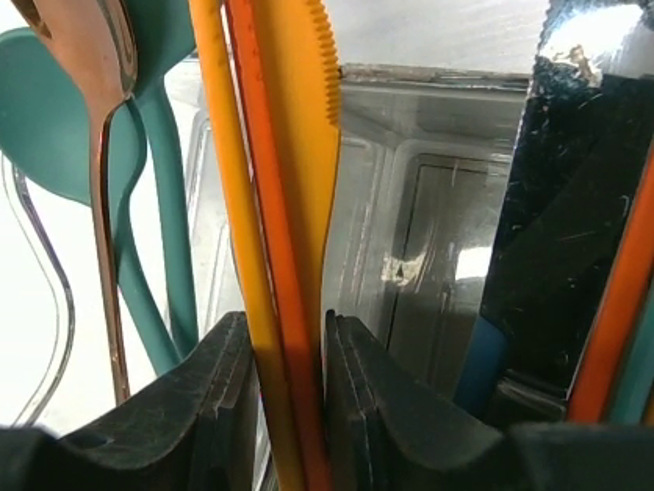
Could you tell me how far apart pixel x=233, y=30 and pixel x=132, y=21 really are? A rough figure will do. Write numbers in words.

Three centimetres.

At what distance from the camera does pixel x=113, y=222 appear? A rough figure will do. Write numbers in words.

Fifteen centimetres.

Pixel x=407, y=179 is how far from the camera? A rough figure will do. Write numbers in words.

Seventeen centimetres.

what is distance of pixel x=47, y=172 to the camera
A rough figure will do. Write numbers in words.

Fifteen centimetres.

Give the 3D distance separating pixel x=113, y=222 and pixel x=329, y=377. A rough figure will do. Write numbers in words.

Eight centimetres.

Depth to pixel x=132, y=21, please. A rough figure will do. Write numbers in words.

Twelve centimetres.

